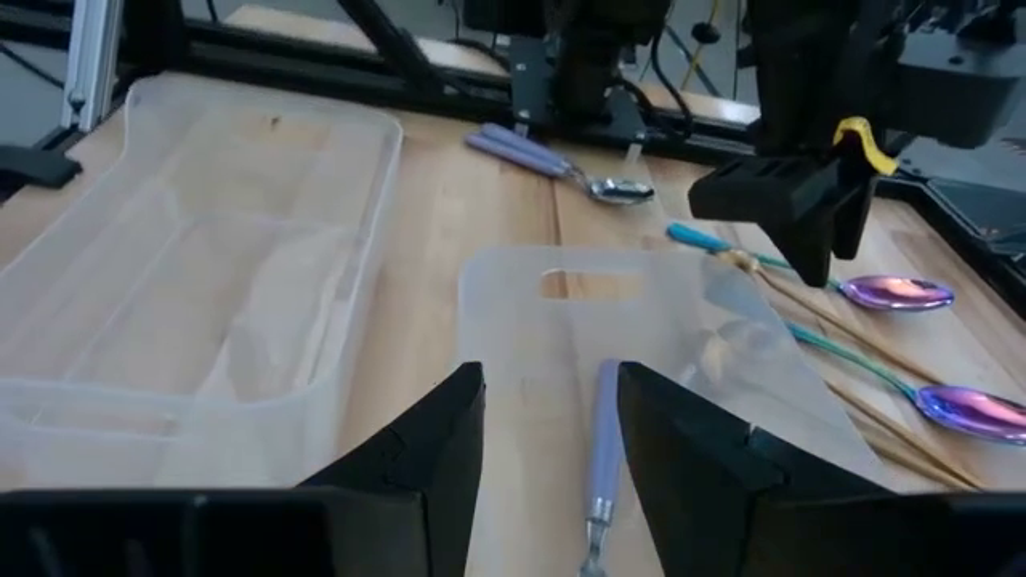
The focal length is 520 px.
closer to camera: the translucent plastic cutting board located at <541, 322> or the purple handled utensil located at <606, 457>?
the purple handled utensil
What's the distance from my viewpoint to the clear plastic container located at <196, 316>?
10.8 inches
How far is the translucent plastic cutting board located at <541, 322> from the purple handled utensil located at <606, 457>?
3.8 inches
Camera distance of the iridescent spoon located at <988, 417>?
12.2 inches
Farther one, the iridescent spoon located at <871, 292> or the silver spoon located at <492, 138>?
the silver spoon
